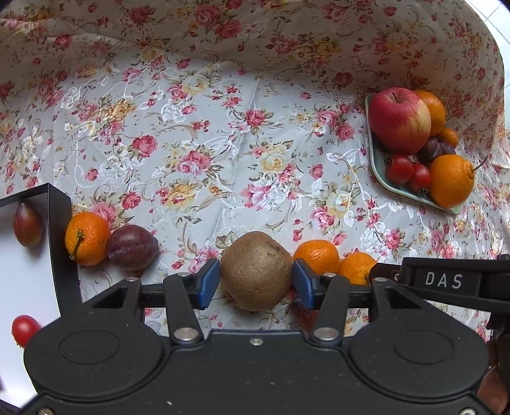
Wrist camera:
If every pixel's x is replaced by image width minus x, does the stemmed mandarin @ (87, 238) then sit to the right or left of the brown kiwi?
1) right 2) left
1

If the arm swaps the places of the brown kiwi and the stemmed mandarin @ (87, 238), which way does the brown kiwi travel in the image, right or left?
1) right 2) left
2

If this picture were projected onto a screen, which side would the dark plum be on for the audience in front: left or right?
1) left 2) right
1

